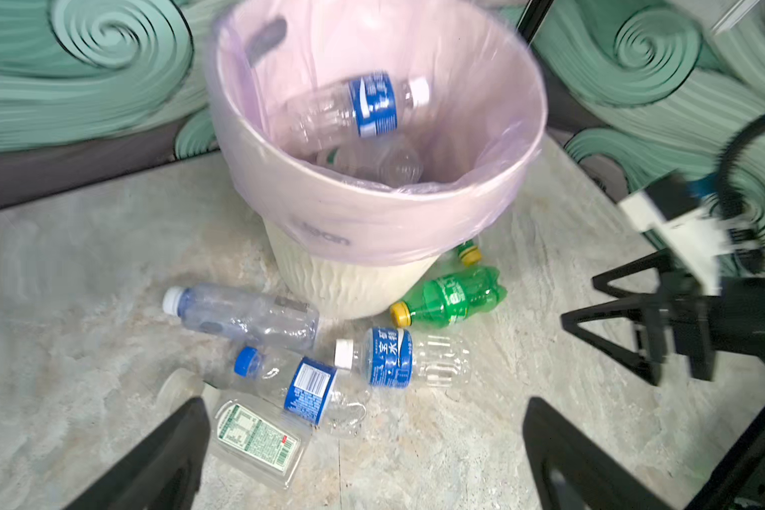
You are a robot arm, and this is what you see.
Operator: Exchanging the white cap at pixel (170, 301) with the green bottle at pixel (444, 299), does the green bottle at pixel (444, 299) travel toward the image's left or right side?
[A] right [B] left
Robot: [B] left
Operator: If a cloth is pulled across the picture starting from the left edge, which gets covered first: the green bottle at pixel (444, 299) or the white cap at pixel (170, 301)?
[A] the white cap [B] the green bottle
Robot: [A] the white cap
